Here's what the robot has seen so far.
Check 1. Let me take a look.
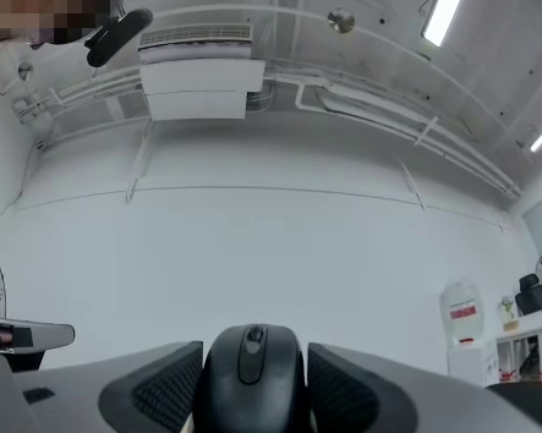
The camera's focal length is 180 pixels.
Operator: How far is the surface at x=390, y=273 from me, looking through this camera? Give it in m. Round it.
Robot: 1.1
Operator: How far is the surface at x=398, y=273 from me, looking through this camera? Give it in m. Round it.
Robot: 1.1
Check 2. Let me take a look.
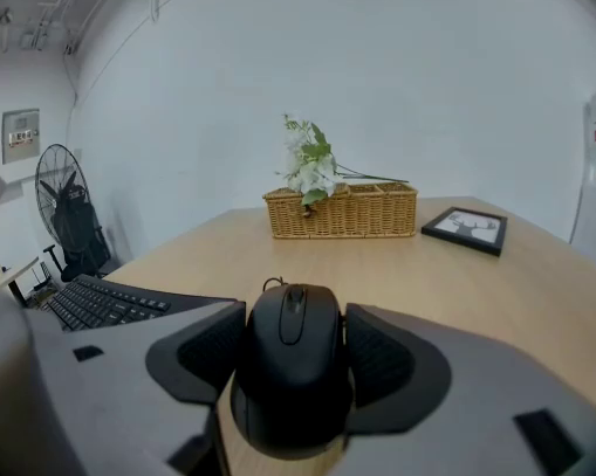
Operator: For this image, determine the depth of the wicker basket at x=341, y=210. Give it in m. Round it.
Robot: 0.3
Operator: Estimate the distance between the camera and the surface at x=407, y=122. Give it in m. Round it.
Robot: 0.5
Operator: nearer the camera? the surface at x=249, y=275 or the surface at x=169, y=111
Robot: surface at x=249, y=275
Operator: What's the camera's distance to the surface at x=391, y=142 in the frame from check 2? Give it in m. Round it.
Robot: 0.5
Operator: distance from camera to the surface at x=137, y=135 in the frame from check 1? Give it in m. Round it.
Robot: 1.6
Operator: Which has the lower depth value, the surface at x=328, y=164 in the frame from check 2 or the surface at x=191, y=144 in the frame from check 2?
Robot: surface at x=328, y=164 in the frame from check 2
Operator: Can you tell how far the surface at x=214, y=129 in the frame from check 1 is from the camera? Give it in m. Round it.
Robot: 1.8
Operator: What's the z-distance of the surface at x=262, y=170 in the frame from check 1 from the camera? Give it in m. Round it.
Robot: 1.5
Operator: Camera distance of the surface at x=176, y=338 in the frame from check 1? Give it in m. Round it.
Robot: 0.7
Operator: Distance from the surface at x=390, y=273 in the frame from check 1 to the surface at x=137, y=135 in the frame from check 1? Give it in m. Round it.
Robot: 2.6
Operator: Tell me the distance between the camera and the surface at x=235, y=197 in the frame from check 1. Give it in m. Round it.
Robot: 1.3
